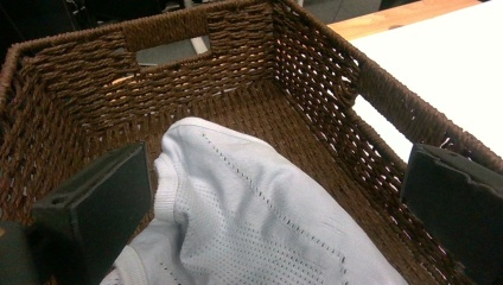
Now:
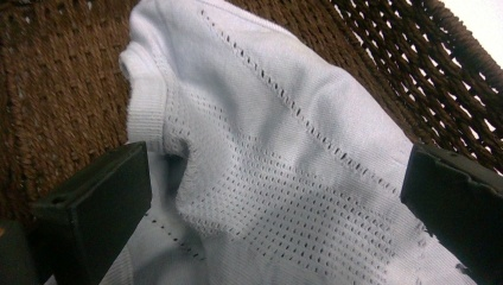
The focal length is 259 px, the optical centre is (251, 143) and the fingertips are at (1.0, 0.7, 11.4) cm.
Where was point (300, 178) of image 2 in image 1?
[263, 239]
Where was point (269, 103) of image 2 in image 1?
[243, 189]
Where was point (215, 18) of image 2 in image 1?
[211, 138]
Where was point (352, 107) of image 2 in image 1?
[295, 189]
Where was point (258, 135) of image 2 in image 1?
[237, 210]
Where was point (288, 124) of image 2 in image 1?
[254, 202]
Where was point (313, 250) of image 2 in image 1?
out of view
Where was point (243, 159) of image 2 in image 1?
[228, 227]
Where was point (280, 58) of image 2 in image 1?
[248, 160]
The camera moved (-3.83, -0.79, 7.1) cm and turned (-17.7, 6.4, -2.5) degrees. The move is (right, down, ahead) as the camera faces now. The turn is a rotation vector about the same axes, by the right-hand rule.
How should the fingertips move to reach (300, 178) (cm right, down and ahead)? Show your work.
Same point in image 1: (263, 239)
Lens distortion: small
Without the rotation = (263, 239) rotated by (17.7, -6.4, 2.5) degrees = (232, 155)
Disparity in x = 232 - 300 = -68 px
Pixels from centre = 232 - 251 = -19 px
Depth = (focal length * move right - pixels from centre * move ahead) / disparity = (259 * (-3.83) - (-19) * 7.1) / (-68) = (-991.97 - (-134.9)) / (-68) = -857.07 / (-68) = 12.6 cm
Right of the camera = (x - centre x) * depth / focal length = (300 - 251) * 12.6 / 259 = 2.4 cm
Down from the camera = (y - centre y) * depth / focal length = (178 - 143) * 12.6 / 259 = 1.7 cm
Offset = (right, down, depth) - fingertips = (2.4, 1.7, 12.6) - (1.0, 0.7, 11.4) = (1.4, 1.0, 1.2) cm
Between the fingers? maybe
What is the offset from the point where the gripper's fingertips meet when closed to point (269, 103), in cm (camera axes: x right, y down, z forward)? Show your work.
Same point in image 1: (243, 189)
Lens distortion: small
Without the rotation = (243, 189) rotated by (17.7, -6.4, 2.5) degrees = (213, 107)
Disparity in x = 213 - 269 = -56 px
Pixels from centre = 213 - 251 = -38 px
Depth = (focal length * move right - pixels from centre * move ahead) / disparity = (259 * (-3.83) - (-38) * 7.1) / (-56) = (-991.97 - (-269.8)) / (-56) = -722.17 / (-56) = 12.9 cm
Right of the camera = (x - centre x) * depth / focal length = (269 - 251) * 12.9 / 259 = 0.9 cm
Down from the camera = (y - centre y) * depth / focal length = (103 - 143) * 12.9 / 259 = -2.0 cm
Offset = (right, down, depth) - fingertips = (0.9, -2.0, 12.9) - (1.0, 0.7, 11.4) = (-0.1, -2.7, 1.5) cm
Between the fingers? no
